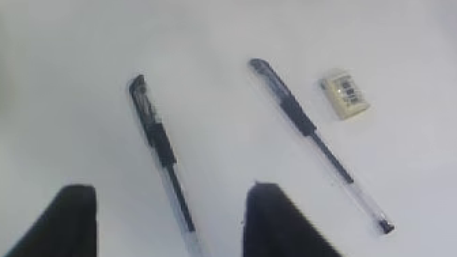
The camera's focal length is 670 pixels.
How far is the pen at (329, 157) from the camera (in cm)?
46.0
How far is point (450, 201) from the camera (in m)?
0.473
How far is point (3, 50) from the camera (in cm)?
47.2
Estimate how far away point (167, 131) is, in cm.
46.4
